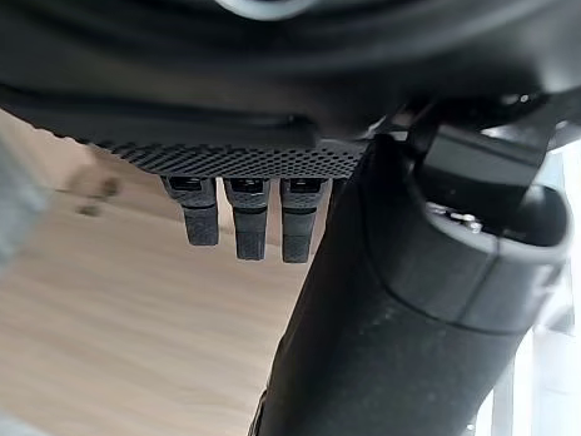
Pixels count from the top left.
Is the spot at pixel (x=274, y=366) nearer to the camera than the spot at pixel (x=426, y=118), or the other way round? the spot at pixel (x=426, y=118)
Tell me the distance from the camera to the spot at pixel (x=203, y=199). roughly 5.7 inches
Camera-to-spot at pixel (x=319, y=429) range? roughly 3.2 inches
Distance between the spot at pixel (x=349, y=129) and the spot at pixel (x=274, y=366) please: roughly 2.6 inches
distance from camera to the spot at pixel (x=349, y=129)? roughly 2.5 inches
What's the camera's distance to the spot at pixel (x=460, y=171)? roughly 2.4 inches
